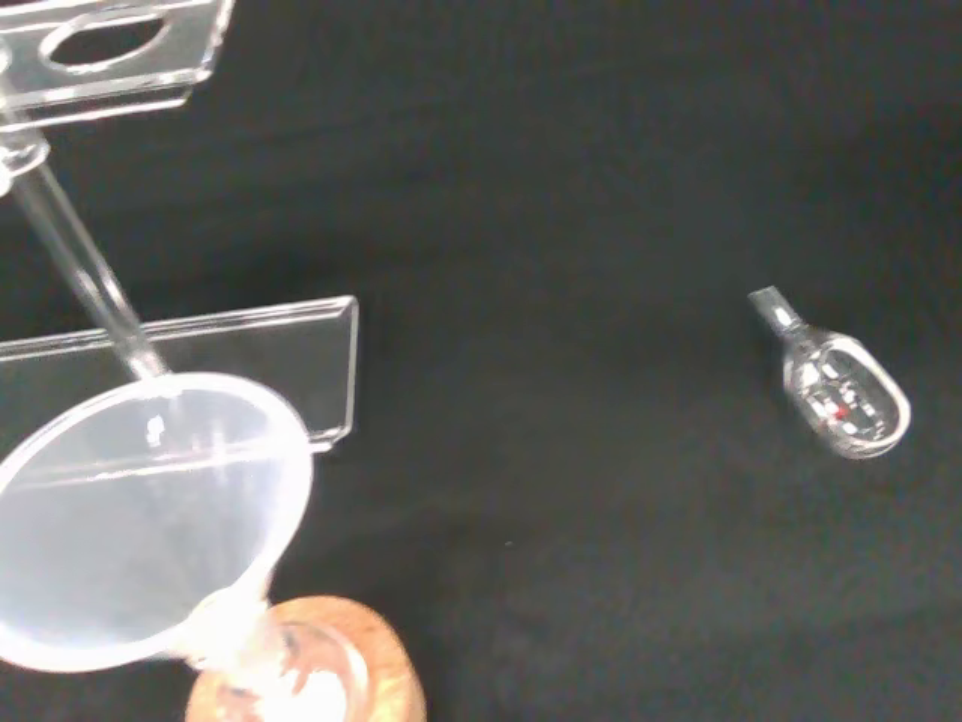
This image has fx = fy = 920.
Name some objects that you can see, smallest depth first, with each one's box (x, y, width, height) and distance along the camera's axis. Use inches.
translucent plastic funnel: [0, 373, 313, 299], 10.2 in
round cork stand: [186, 597, 241, 125], 12.6 in
small clear scoop: [749, 287, 162, 172], 16.0 in

